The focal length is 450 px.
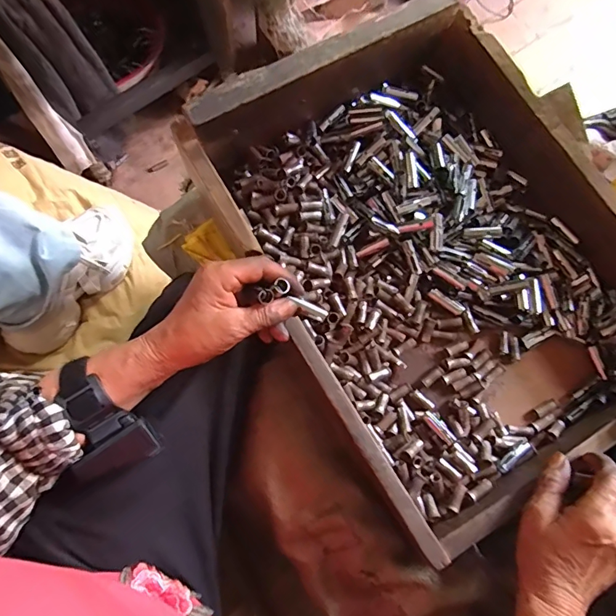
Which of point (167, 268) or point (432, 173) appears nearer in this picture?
point (432, 173)

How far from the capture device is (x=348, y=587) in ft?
1.408

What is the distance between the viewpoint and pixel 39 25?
66.5 cm

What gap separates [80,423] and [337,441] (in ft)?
0.756

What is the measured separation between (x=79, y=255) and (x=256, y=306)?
37.7cm

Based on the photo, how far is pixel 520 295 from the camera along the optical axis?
458 millimetres

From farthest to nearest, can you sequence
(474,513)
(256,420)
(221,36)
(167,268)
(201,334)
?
1. (221,36)
2. (167,268)
3. (256,420)
4. (474,513)
5. (201,334)

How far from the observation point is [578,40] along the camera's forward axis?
3.584 ft

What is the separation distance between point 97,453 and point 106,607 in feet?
0.355

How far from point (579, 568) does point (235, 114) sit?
0.471 m

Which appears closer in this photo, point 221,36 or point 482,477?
point 482,477

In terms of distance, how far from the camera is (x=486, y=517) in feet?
1.275

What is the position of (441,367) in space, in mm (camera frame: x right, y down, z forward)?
(138, 61, 464)

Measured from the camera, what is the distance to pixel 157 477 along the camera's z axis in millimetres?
407

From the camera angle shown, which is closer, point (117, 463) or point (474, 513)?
point (117, 463)

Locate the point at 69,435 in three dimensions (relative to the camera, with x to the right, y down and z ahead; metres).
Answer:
(-0.181, 0.097, 0.341)

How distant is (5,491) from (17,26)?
63.7 cm

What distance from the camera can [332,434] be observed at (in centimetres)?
44.4

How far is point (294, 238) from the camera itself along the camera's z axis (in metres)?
0.457

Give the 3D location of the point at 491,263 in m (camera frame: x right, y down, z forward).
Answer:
(0.185, -0.045, 0.453)

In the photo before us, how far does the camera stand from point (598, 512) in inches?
13.49

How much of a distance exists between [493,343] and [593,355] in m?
0.103

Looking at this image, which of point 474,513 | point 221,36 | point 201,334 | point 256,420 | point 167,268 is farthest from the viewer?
point 221,36
